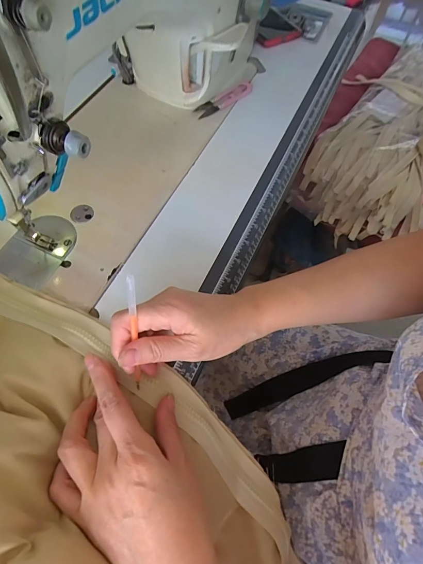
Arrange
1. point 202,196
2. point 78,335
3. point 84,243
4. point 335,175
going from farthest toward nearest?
point 335,175 → point 202,196 → point 84,243 → point 78,335

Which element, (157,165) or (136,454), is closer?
(136,454)

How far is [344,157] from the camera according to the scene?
674 millimetres

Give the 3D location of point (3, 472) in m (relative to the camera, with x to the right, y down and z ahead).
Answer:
(-0.129, 0.118, 0.207)

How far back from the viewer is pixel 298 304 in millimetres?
290

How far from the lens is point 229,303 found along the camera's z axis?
27.9 centimetres

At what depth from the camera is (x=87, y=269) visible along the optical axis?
1.099 ft

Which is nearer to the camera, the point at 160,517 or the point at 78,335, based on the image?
the point at 160,517

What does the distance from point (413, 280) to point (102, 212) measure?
32.0 cm

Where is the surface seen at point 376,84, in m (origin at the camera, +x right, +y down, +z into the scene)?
(0.366, -0.439, 0.741)

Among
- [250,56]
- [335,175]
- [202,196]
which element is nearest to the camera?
[202,196]

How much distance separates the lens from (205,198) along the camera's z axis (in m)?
0.39

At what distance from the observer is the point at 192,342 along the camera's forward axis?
0.25m

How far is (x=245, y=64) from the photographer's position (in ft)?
1.71

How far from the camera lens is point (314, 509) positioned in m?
0.31

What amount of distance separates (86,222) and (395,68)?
0.80 meters

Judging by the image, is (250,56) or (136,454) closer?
(136,454)

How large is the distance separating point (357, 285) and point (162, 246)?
194 millimetres

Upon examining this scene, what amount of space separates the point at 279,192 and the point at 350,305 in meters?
0.17

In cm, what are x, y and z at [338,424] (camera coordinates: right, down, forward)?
(13.1, 14.7, 34.6)

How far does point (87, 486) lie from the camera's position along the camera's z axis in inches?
8.52

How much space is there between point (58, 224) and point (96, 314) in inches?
4.58

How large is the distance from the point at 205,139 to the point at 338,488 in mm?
414
